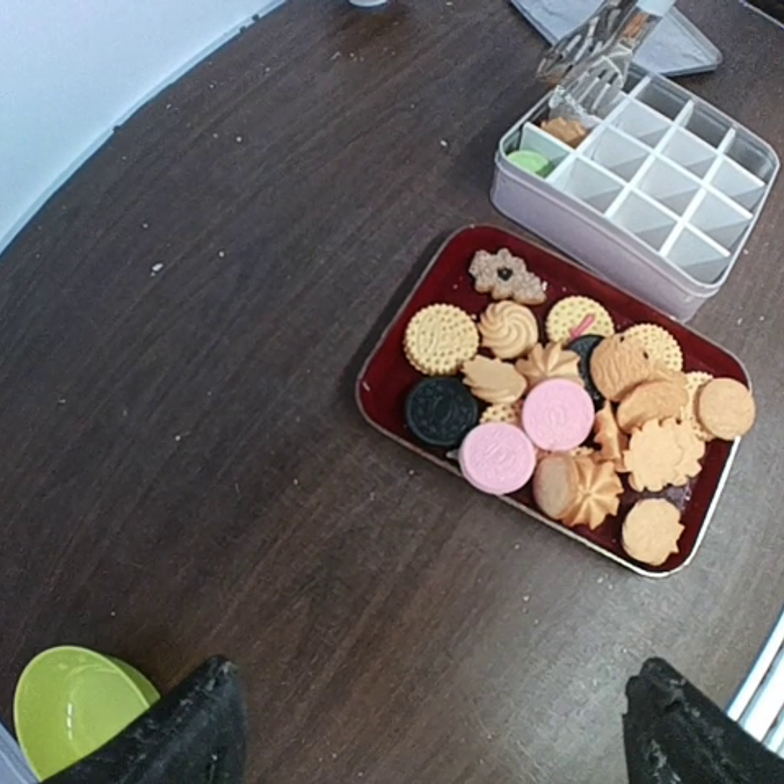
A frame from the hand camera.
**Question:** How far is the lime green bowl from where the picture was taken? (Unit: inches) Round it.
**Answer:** 11 in.

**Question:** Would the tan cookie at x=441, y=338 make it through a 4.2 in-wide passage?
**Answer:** Yes.

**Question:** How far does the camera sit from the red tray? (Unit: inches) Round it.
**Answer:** 14 in.

